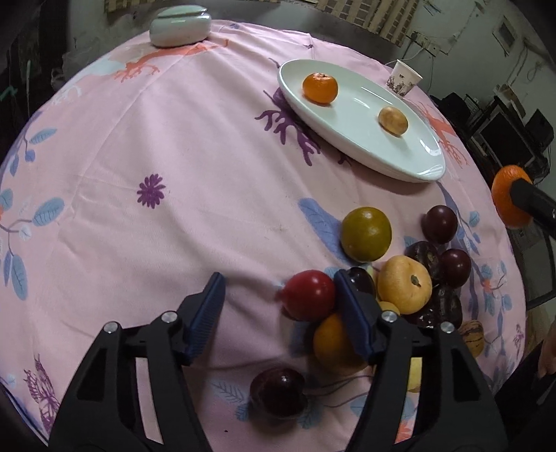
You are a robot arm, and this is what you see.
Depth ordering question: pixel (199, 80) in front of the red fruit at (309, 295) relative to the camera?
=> No.
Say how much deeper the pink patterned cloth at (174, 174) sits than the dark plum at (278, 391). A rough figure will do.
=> 0.07 m.
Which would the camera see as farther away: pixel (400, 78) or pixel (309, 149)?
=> Pixel (400, 78).
